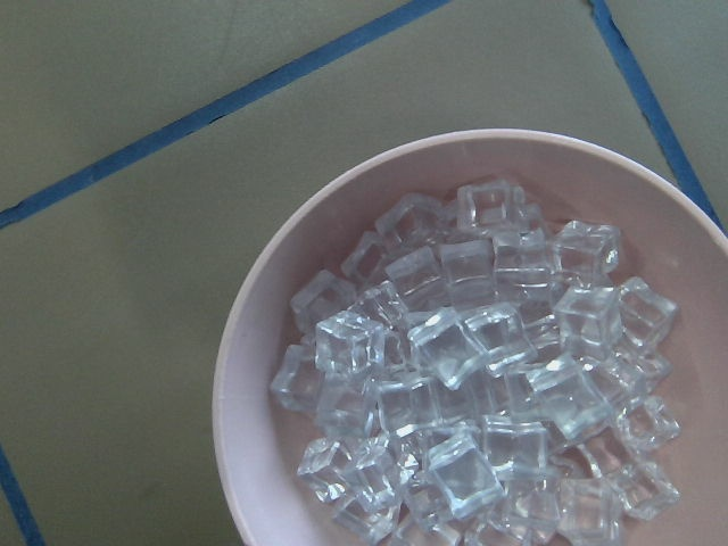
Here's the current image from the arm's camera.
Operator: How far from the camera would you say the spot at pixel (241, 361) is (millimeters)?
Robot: The camera is 202 millimeters from the spot at pixel (241, 361).
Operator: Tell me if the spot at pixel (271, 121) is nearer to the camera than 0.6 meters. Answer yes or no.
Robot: yes
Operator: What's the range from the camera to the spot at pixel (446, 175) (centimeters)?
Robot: It's about 21.7 centimeters away.
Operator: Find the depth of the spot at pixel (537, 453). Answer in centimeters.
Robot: It's 22.0 centimeters away.
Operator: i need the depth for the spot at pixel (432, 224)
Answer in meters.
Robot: I'd say 0.233 meters.
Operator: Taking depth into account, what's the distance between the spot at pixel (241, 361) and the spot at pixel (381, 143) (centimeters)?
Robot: ~14.7 centimeters
